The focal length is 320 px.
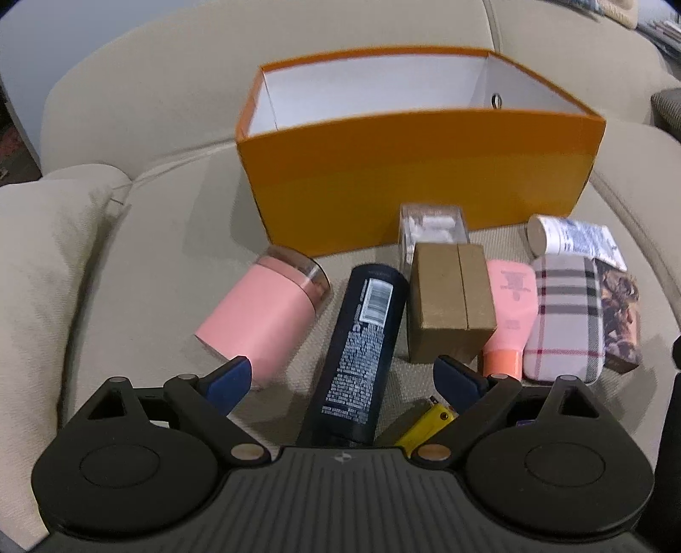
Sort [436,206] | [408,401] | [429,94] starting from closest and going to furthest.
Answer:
[408,401] → [436,206] → [429,94]

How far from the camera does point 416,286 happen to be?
17.8 cm

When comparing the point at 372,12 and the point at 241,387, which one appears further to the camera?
the point at 372,12

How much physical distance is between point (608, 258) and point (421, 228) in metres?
0.192

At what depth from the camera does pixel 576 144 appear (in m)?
0.185

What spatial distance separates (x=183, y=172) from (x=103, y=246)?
0.163 meters

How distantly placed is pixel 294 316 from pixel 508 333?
135 mm

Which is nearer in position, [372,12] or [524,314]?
[524,314]

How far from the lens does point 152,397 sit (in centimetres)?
8.0

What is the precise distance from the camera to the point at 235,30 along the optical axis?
0.388 metres

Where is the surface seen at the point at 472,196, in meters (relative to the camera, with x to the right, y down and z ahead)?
(0.105, -0.070, 0.229)

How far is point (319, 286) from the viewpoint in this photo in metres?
0.209

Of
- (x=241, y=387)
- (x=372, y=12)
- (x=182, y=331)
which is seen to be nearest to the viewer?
(x=241, y=387)

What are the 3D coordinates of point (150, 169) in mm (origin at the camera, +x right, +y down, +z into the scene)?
(-340, -207, 473)

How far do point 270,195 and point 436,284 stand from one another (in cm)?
12.5

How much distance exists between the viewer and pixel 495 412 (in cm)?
7.2

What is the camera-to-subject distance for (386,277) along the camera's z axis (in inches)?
8.37

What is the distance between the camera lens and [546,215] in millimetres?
254

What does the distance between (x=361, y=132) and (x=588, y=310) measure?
197 mm

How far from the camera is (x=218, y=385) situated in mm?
104

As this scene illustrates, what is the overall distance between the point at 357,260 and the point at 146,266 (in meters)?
0.236

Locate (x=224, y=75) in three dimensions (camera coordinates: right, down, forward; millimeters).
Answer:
(-193, -352, 426)

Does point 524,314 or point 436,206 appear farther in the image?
point 436,206
